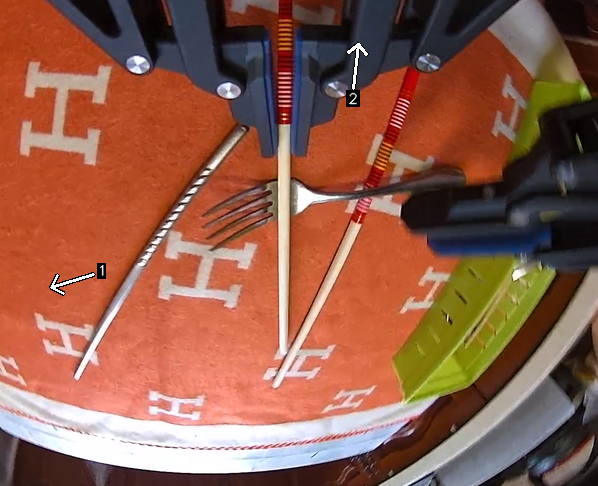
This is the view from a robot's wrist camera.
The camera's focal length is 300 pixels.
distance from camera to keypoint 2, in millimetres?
Approx. 59 millimetres.
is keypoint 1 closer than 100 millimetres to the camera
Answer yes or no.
No.
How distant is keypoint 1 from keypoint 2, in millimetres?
Approx. 191 millimetres.
